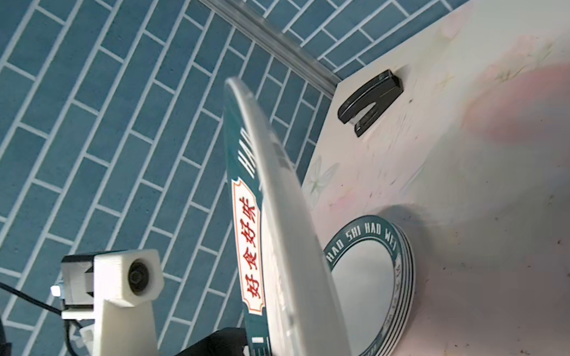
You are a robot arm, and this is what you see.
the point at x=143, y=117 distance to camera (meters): 0.702
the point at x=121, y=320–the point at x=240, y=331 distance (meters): 0.073
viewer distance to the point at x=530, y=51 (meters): 0.353
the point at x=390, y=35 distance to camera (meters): 0.667
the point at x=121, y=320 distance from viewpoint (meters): 0.223
